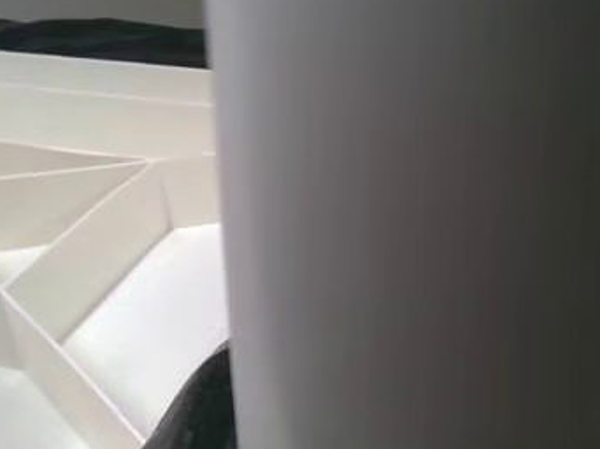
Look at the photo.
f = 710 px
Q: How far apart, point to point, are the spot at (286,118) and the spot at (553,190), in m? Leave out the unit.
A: 0.020
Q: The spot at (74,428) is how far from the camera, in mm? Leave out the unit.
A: 191
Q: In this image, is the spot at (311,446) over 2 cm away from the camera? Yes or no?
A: yes
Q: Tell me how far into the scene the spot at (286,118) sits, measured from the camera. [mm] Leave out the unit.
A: 54
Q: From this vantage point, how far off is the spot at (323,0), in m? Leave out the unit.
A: 0.050
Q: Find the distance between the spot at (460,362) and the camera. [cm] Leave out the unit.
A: 5.0
